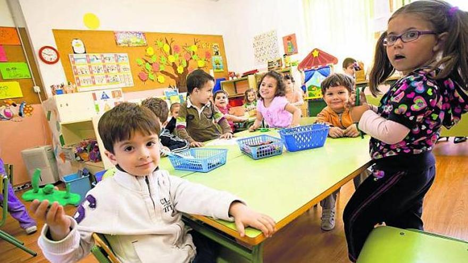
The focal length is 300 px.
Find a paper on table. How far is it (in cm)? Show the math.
Position in the image: (223, 142)
Edges: (205, 144), (236, 141)
Size in pixels = sqrt((236 - 205)^2 + (144 - 141)^2) = 31 px
Real size: about 19.0 cm
Depth = focal length * real size / size in pixels = 300 * 19.0 / 31 = 183.9 cm
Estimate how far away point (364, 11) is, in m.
3.698
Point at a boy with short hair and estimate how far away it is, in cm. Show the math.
Position in the image: (336, 129)
Edges: (332, 228), (339, 73)
Size in pixels = sqrt((339 - 332)^2 + (228 - 73)^2) = 155 px
Real size: about 82.5 cm
Depth = focal length * real size / size in pixels = 300 * 82.5 / 155 = 159.7 cm
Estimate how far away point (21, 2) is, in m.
3.206
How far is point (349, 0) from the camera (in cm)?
379.8
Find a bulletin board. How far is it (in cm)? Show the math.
Position in the image: (151, 54)
Edges: (57, 48), (226, 61)
Size in pixels = sqrt((226 - 57)^2 + (61 - 48)^2) = 169 px
Real size: about 247.7 cm
Depth = focal length * real size / size in pixels = 300 * 247.7 / 169 = 439.7 cm
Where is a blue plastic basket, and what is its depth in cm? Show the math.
Position in the image: (200, 159)
Edges: (170, 163), (226, 156)
Size in pixels = sqrt((226 - 170)^2 + (163 - 156)^2) = 56 px
Real size: about 24.2 cm
Depth = focal length * real size / size in pixels = 300 * 24.2 / 56 = 129.6 cm
